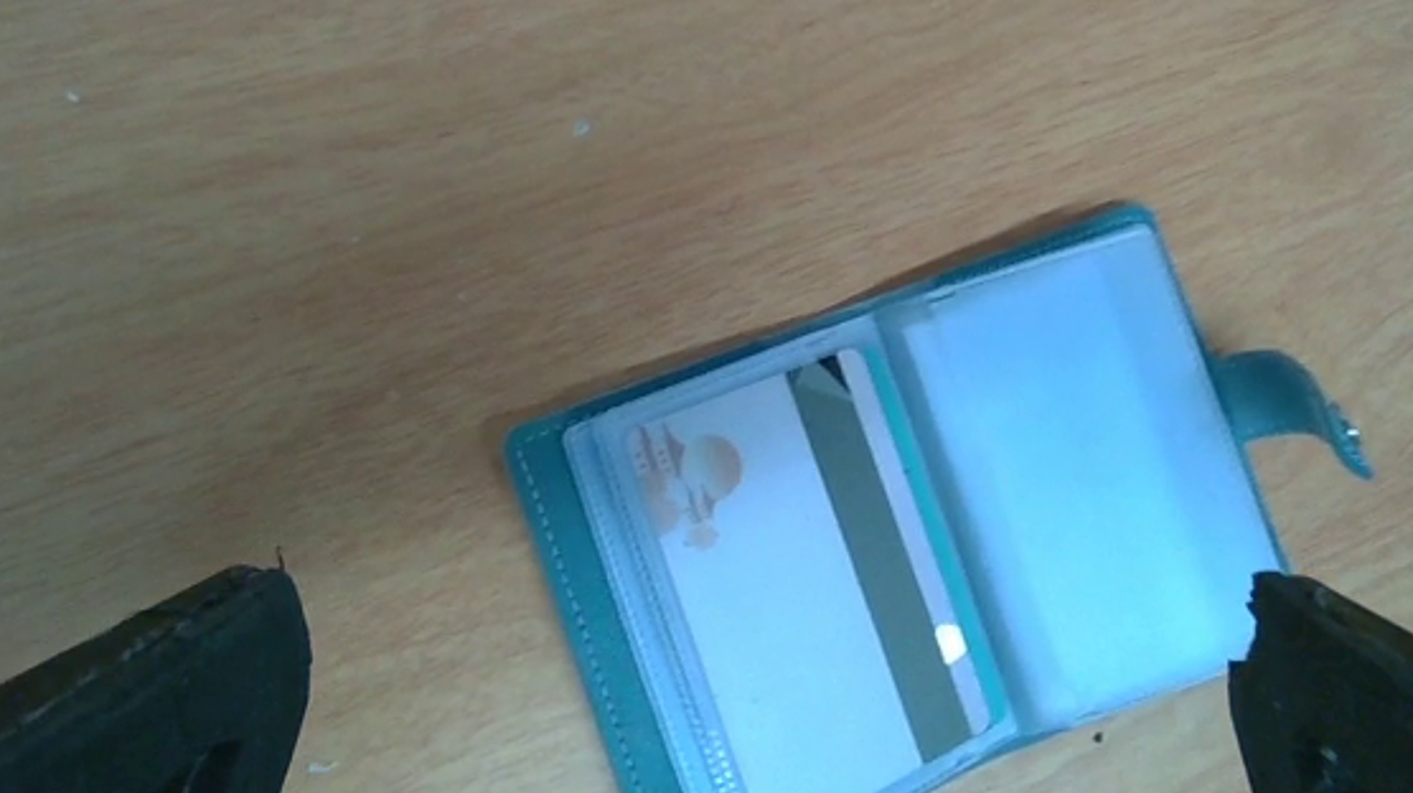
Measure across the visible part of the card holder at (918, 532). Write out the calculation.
Real size ≈ 16.1 cm
Opposite edges: (583, 675), (1328, 404)
Apparent size = √((1328 − 583)² + (675 − 404)²) = 793 px
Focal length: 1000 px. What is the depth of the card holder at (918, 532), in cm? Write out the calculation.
Distance = focal length × real size ÷ apparent size = 1000 × 16.1 ÷ 793 = 20.3 cm
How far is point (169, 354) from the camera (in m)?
0.193
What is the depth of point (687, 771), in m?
0.195
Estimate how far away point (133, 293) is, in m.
0.193
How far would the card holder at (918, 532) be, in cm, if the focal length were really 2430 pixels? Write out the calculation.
Distance = focal length × real size ÷ apparent size = 2430 × 16.1 ÷ 793 = 49.3 cm
